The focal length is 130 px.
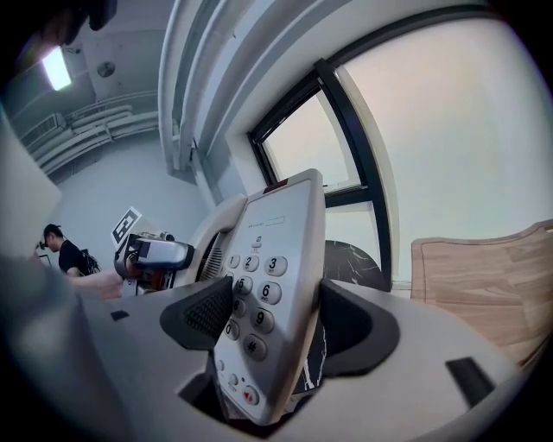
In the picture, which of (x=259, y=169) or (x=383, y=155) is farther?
(x=259, y=169)

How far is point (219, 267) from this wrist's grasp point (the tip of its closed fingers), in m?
0.050

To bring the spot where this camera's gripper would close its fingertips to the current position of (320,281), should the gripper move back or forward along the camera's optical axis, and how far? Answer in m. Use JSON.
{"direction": "back", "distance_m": 0.030}

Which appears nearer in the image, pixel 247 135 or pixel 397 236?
pixel 397 236

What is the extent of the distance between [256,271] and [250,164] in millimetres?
1306

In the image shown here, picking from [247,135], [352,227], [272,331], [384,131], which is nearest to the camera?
[272,331]

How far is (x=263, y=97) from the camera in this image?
0.748m

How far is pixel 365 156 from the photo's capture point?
2.028 feet

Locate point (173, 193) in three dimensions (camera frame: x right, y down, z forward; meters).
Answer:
(-1.527, -0.350, 1.605)

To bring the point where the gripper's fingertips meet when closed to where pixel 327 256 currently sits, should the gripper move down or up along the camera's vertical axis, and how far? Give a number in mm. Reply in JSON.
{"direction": "down", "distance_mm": 137}

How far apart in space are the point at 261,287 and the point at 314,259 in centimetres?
4.0

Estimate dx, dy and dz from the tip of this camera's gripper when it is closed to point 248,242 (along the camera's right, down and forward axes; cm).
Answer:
(-1.7, -3.3, -0.1)

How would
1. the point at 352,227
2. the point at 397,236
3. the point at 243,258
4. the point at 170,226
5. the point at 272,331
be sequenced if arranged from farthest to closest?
the point at 170,226, the point at 352,227, the point at 397,236, the point at 243,258, the point at 272,331

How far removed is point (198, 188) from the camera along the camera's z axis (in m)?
1.822

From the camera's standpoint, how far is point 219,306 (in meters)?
0.071

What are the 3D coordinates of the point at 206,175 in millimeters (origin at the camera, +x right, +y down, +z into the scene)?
(-1000, -588, 1653)

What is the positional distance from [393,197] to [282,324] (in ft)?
3.151

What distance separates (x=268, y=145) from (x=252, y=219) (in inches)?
52.59

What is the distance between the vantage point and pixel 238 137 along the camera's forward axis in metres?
1.177

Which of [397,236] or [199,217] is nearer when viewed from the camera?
[397,236]

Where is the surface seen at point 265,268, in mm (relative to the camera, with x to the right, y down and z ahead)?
(-8, 35, 88)

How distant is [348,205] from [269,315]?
981 millimetres

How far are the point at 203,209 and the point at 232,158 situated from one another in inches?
42.49

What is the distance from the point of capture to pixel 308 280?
0.071 metres

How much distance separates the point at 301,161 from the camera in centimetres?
106.0

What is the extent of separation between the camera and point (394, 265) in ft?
2.529

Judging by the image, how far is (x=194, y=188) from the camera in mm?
1794
